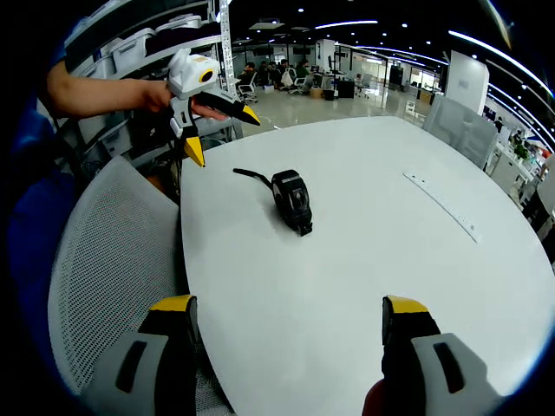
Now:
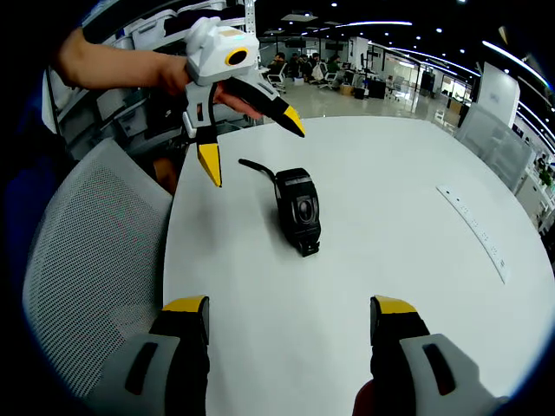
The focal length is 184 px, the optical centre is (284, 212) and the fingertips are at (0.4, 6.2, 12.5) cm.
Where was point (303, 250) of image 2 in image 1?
[301, 231]
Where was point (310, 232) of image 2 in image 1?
[304, 216]
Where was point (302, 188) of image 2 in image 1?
[295, 183]
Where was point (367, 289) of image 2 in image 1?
[359, 266]
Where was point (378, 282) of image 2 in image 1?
[367, 260]
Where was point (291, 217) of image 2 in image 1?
[289, 206]
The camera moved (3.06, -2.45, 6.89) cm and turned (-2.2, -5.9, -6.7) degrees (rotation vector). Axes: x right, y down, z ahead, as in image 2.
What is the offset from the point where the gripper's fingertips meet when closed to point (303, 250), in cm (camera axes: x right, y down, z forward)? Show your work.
In image 1: (301, 231)
Lens distortion: small
Corrected for the turn = (301, 231) rotated by (2.2, 5.9, 6.7) degrees = (318, 227)
Parallax in y = 227 - 250 = -23 px
Pixels from centre = 227 - 212 = 15 px
Depth = (focal length * move down - pixels from centre * move ahead) / parallax = (184 * (-2.45) - 15 * 6.89) / (-23) = (-450.8 - 103.35) / (-23) = -554.15 / (-23) = 24.1 cm
Right of the camera: about 2.6 cm
Down from the camera: about 5.1 cm
From the fingertips = (right, down, depth) - fingertips = (2.6, 5.1, 24.1) - (0.4, 6.2, 12.5) = (2.2, -1.1, 11.6) cm
Is that point where the fingertips would close? no
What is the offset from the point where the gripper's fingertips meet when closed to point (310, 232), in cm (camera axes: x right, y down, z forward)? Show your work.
In image 1: (304, 216)
Lens distortion: small
Corrected for the turn = (304, 216) rotated by (2.2, 5.9, 6.7) degrees = (323, 212)
Parallax in y = 212 - 232 = -20 px
Pixels from centre = 212 - 212 = 0 px
Depth = (focal length * move down - pixels from centre * move ahead) / parallax = (184 * (-2.45) - 0 * 6.89) / (-20) = (-450.8 - 0) / (-20) = -450.8 / (-20) = 22.5 cm
Right of the camera = (x - centre x) * depth / focal length = (310 - 284) * 22.5 / 184 = 3.2 cm
Down from the camera = (y - centre y) * depth / focal length = (232 - 212) * 22.5 / 184 = 2.4 cm
From the fingertips = (right, down, depth) - fingertips = (3.2, 2.4, 22.5) - (0.4, 6.2, 12.5) = (2.8, -3.8, 10.0) cm
Is that point where the fingertips would close? no
